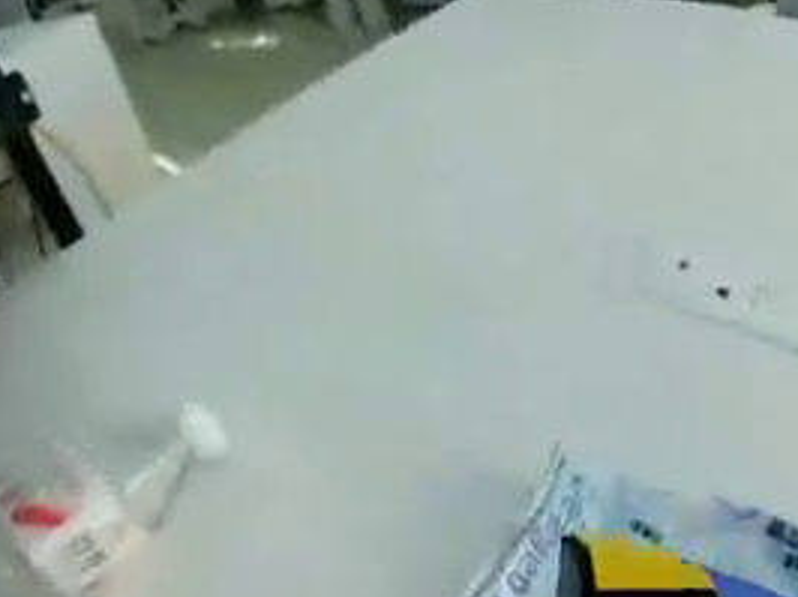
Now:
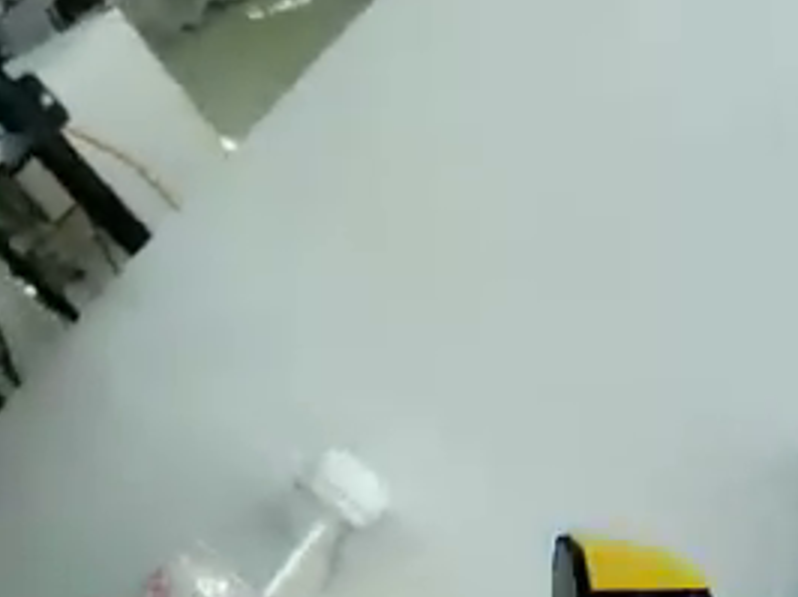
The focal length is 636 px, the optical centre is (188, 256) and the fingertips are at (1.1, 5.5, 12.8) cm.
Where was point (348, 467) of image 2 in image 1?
[201, 417]
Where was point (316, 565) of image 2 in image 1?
[168, 474]
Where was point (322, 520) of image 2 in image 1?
[176, 448]
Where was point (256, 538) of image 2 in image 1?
[130, 449]
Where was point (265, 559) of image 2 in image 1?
[132, 466]
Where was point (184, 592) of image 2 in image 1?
[78, 471]
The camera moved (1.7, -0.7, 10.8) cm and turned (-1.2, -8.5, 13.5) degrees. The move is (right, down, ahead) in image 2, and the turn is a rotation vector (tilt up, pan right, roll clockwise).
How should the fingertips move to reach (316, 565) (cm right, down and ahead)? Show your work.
Match in image 1: (168, 474)
Lens distortion: too large to triangulate
Depth by eye ≈ 18.9 cm
Right of the camera ≈ 4.2 cm
Down from the camera ≈ 10.2 cm
Offset = (right, down, depth) - fingertips = (4.2, 10.2, 18.9) - (1.1, 5.5, 12.8) = (3.1, 4.7, 6.1) cm
Between the fingers? no
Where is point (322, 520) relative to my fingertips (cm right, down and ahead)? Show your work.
Match in image 1: (176, 448)
Lens distortion: too large to triangulate
Depth by eye ≈ 19.2 cm
Right of the camera ≈ 4.4 cm
Down from the camera ≈ 8.6 cm
Offset = (right, down, depth) - fingertips = (4.4, 8.6, 19.2) - (1.1, 5.5, 12.8) = (3.3, 3.1, 6.4) cm
Between the fingers? no
